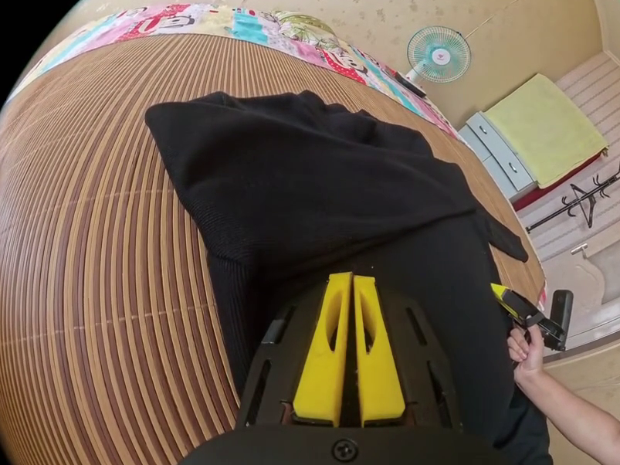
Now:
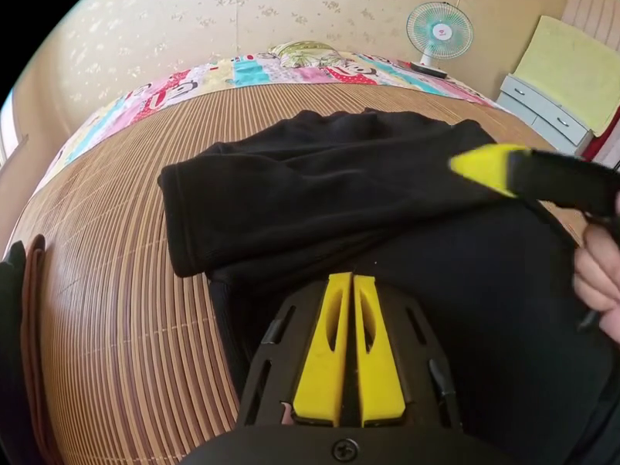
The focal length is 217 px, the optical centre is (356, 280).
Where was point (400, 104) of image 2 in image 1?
[386, 114]
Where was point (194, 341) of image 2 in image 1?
[177, 334]
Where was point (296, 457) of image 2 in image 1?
on the gripper
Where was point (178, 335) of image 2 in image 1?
[155, 326]
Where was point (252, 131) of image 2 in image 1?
[249, 92]
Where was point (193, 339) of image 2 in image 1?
[175, 331]
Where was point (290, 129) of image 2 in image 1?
[295, 106]
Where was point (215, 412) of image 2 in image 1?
[210, 420]
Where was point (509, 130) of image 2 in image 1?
[466, 163]
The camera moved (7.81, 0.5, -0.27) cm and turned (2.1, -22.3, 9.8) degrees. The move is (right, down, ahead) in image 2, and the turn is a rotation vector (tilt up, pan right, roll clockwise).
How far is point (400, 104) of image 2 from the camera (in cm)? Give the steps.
In image 1: (386, 114)
Lens distortion: too large to triangulate
Estimated depth ~ 50.8 cm
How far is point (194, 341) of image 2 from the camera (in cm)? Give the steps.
In image 1: (177, 334)
Lens distortion: too large to triangulate
Estimated depth ~ 15.2 cm
